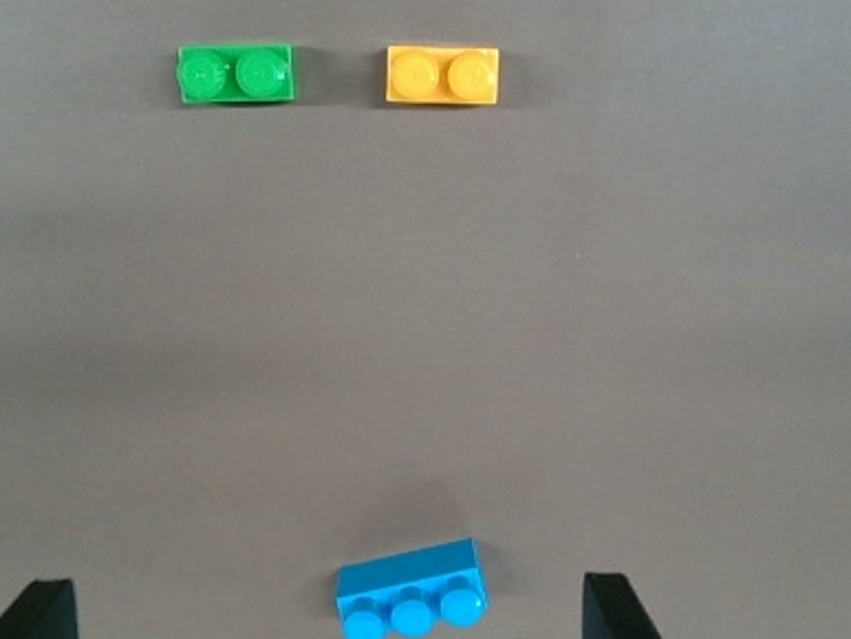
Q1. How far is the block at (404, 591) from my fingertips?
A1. The block at (404, 591) is 0.408 m away.

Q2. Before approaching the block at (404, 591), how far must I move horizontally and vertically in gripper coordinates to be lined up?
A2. The sideways and vertical offset from the gripper's axis to the block at (404, 591) is 0.020 m to the right and 0.177 m down.

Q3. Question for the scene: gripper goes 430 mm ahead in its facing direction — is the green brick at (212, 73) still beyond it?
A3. no

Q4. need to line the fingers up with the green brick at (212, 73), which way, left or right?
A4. Easy: left.

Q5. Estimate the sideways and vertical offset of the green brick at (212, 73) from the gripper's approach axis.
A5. It's 0.086 m to the left and 0.142 m up.

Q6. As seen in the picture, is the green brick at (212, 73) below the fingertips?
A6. No.

